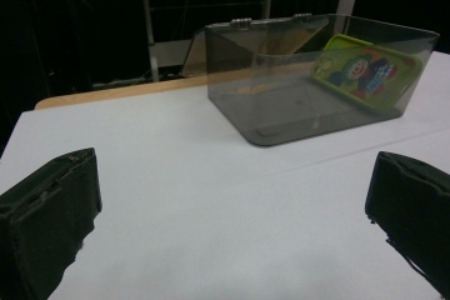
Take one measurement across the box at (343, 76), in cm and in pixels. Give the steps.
Real span ≈ 25.7 cm
Opposite edges: (207, 85), (422, 71)
Apparent span = √((422 − 207)² + (85 − 71)²) = 215 px
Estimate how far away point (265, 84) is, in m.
0.255
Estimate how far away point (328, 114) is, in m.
0.298
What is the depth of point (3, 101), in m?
1.186
